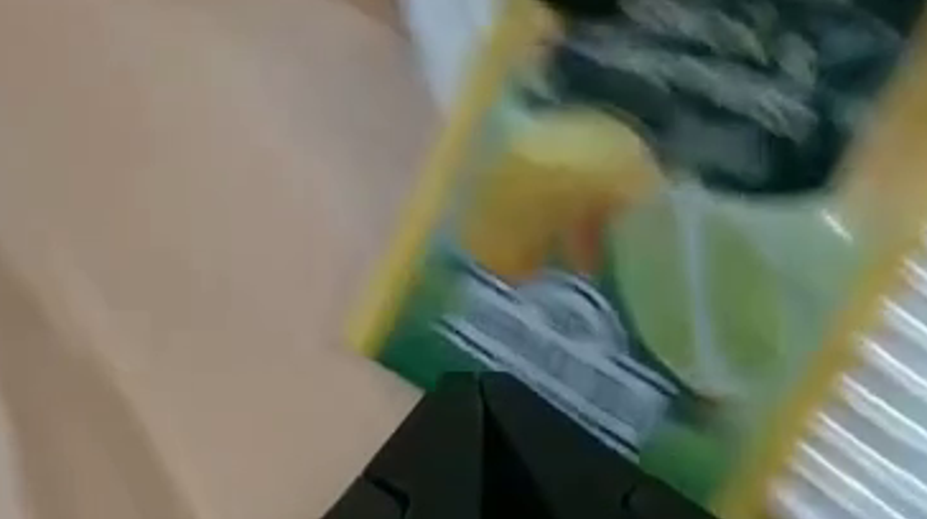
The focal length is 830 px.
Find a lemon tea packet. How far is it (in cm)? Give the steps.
Pixel: (709, 143)
Opposite edges: (466, 87), (893, 286)
Size in the image = sqrt((893 - 466)**2 + (286 - 87)**2) = 471 px
Real size ~ 7.1 cm
Distance = focal length * real size / size in the image = 830 * 7.1 / 471 = 12.5 cm
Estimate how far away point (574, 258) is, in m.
0.122
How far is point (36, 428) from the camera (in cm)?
15.5
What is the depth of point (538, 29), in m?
0.138
